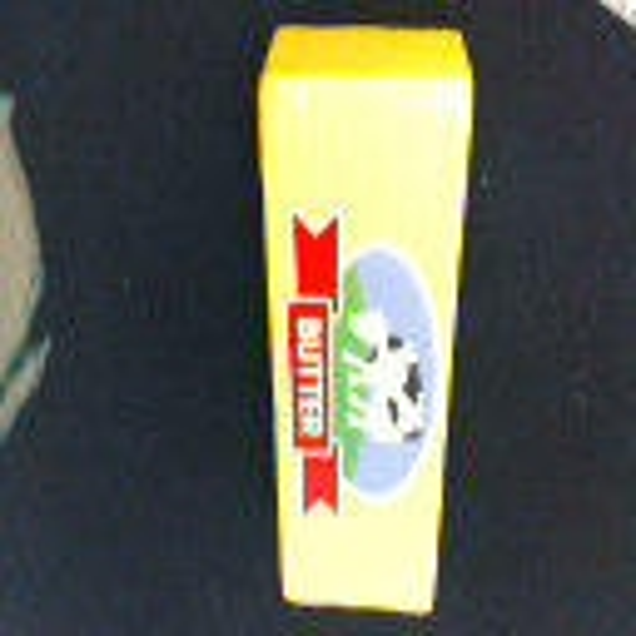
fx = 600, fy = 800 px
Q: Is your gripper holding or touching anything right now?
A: No gripper is visible, so I can't tell
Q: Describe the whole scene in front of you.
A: A long yellow block labelled as butter lies on a dark surface, with a red ribbon banner and a picture of a black-and-white cow on it. Part of a beige or grey item shows at the left edge, and a small pale patch is visible in the top right corner.
Q: What's the distance to the point at <305, 191> from the camera position?
A: 9.6 centimeters
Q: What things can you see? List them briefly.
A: A toy-like butter block, a dark surface, a partly visible beige object
Q: closer one? the point at <385, 534> / the point at <315, 275>
A: the point at <315, 275>
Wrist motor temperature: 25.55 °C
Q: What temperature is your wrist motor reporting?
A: 25.55 °C
Q: how much behind the butter at <365, 325> is the point at <290, 593>
A: 2.5 centimeters
